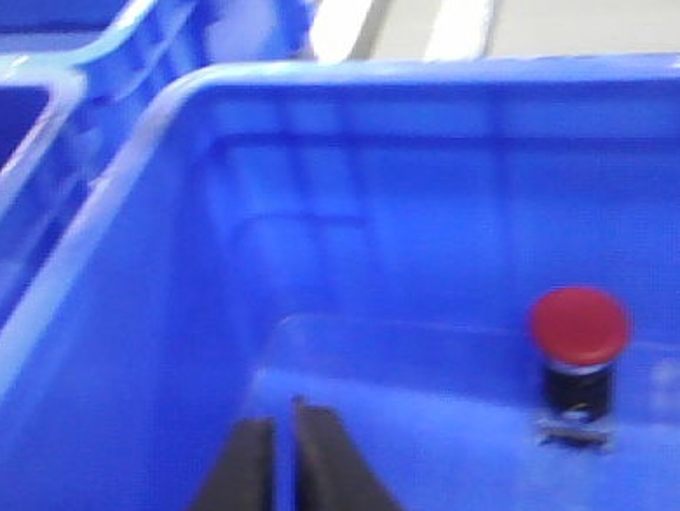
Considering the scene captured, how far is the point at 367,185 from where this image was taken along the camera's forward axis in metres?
0.398

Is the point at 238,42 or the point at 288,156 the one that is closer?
the point at 288,156

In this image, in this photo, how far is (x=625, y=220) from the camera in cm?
37.7

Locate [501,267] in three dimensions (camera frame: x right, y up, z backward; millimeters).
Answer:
(76, -6, -417)

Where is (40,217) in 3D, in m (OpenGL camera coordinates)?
(-0.132, 0.017, -0.369)

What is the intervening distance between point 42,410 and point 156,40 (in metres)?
0.246

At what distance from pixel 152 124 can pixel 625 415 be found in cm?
25.2

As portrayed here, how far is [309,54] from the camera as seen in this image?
0.669 meters

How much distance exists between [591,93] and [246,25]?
12.20 inches

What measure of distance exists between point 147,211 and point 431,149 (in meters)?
0.124

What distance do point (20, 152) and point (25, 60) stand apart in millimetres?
83

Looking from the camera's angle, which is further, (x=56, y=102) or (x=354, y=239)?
(x=354, y=239)

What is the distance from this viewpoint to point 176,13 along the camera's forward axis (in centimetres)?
48.5

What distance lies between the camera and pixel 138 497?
350 mm

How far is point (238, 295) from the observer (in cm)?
43.7

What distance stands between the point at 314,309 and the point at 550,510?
160mm

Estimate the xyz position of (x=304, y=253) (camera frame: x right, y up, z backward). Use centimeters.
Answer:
(-1.9, 0.1, -44.4)

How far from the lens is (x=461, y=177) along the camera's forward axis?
38.1 centimetres

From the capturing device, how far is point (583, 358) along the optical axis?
347 mm

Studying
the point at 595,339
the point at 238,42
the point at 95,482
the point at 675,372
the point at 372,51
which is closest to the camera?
the point at 95,482

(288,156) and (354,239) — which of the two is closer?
(288,156)

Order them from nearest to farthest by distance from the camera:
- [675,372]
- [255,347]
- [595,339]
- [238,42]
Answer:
1. [595,339]
2. [675,372]
3. [255,347]
4. [238,42]

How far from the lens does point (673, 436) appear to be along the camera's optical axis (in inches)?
15.70
